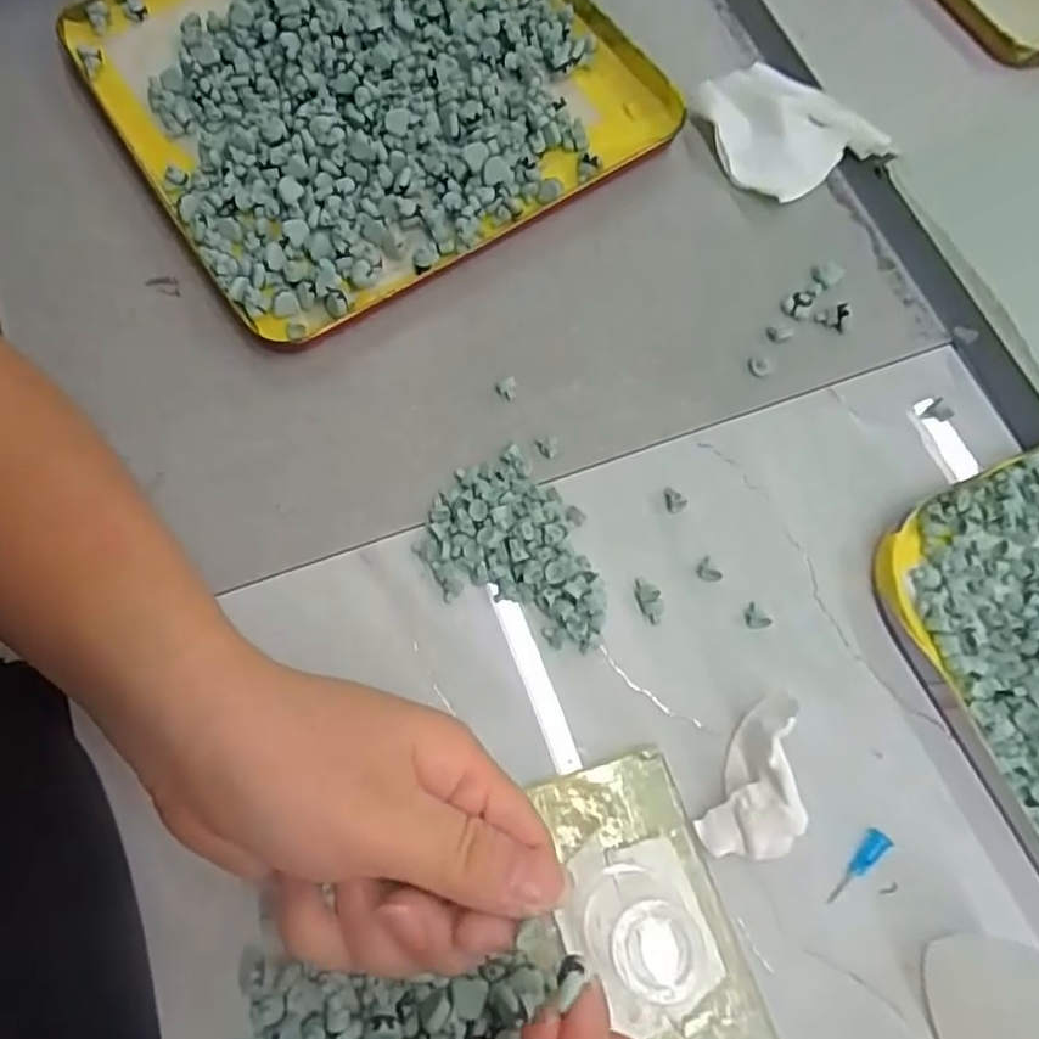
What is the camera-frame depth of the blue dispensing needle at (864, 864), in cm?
27.1
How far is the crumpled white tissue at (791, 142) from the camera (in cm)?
38.1
